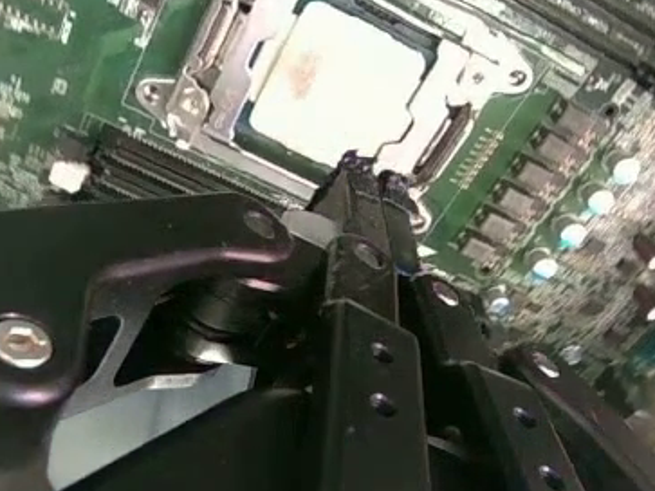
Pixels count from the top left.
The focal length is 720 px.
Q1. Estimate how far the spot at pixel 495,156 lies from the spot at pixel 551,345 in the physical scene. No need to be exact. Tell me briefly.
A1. ~3 in

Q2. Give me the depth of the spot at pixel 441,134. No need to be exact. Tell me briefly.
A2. Depth: 9 in.

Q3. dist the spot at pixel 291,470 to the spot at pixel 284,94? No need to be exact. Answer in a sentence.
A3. It comes to 6 in.

